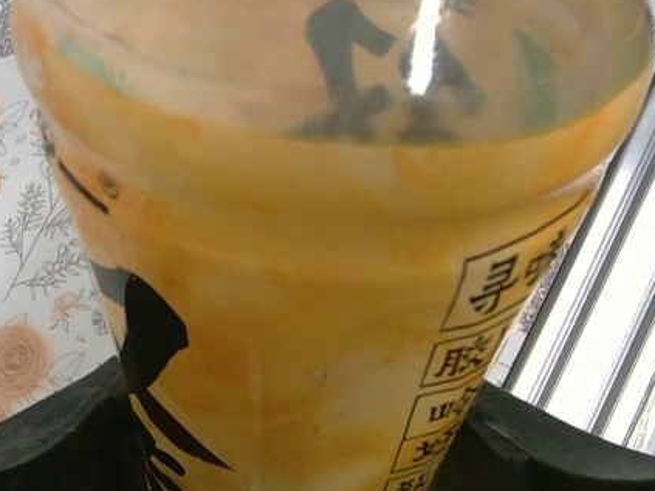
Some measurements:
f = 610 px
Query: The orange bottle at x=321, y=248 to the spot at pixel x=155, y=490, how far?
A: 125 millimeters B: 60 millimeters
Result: B
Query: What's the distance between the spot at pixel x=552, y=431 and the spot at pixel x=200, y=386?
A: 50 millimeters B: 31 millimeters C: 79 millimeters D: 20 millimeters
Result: A
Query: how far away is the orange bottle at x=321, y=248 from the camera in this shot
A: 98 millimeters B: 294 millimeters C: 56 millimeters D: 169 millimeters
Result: C
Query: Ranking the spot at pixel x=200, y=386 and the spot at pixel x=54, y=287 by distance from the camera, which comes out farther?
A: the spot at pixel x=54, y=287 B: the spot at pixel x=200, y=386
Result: A
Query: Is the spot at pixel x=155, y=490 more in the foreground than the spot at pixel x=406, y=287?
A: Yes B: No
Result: B
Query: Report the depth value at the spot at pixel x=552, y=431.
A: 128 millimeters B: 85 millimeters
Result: B
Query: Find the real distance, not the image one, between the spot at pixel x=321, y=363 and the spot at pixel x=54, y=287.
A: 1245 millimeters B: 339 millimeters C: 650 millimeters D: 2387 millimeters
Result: B
